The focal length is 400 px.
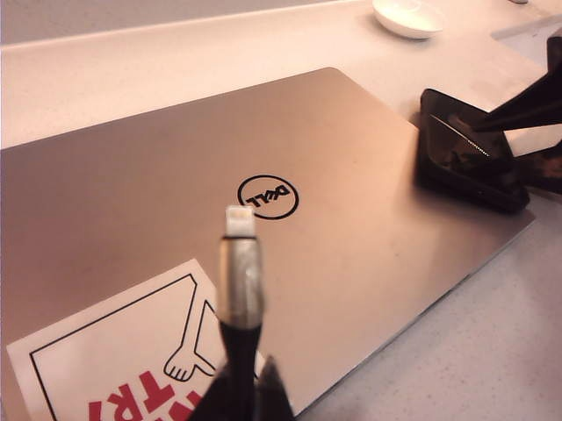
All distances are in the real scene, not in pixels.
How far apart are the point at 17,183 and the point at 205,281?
128mm

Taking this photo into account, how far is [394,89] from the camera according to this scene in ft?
1.399

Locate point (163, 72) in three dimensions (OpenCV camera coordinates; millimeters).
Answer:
(-116, -130, 374)

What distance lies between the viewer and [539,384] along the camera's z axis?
228mm

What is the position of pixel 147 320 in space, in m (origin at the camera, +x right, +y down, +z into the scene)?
(-0.068, 0.053, 0.193)

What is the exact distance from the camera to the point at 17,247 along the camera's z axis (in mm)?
206

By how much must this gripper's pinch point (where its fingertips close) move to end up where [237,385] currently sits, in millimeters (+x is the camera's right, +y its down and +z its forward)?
(-2, 0, -8)

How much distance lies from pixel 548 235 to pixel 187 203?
0.275 metres

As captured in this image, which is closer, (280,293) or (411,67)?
(280,293)

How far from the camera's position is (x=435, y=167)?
293mm

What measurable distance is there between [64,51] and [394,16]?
1.345ft

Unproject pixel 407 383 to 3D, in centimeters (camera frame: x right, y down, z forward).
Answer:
(6.4, 9.3, 21.6)

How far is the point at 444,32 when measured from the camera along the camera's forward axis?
561 mm

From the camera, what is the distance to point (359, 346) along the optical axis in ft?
0.668

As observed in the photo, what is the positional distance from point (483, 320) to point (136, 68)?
1.149 feet

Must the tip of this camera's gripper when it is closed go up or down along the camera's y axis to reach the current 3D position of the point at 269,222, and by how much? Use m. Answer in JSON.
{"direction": "up", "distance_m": 0.031}

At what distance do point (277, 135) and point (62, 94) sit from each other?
0.180 meters

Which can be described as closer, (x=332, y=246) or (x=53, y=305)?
(x=53, y=305)

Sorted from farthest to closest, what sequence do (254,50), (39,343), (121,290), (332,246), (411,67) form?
(411,67) > (254,50) > (332,246) > (121,290) > (39,343)

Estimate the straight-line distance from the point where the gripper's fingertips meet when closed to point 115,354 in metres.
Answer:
0.112

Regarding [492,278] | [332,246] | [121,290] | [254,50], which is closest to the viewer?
[121,290]

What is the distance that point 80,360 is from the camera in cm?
17.6

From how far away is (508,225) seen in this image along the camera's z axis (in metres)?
0.281

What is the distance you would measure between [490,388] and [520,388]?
19 millimetres

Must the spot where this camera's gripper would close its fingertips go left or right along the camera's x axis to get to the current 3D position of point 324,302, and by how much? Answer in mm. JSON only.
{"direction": "right", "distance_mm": 29}

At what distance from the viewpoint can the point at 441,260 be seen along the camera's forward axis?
0.249 metres

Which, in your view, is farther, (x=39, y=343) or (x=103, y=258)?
(x=103, y=258)
